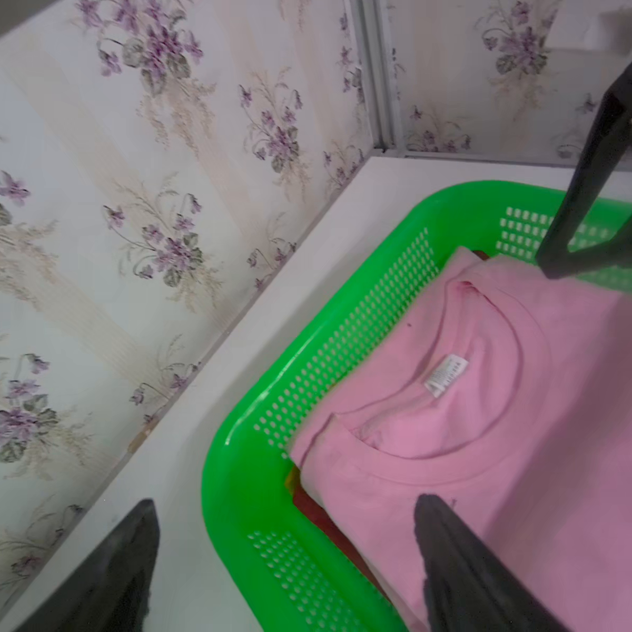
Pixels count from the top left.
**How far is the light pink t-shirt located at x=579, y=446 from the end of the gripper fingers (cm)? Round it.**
23

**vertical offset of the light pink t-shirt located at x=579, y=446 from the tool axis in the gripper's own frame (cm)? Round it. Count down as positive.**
9

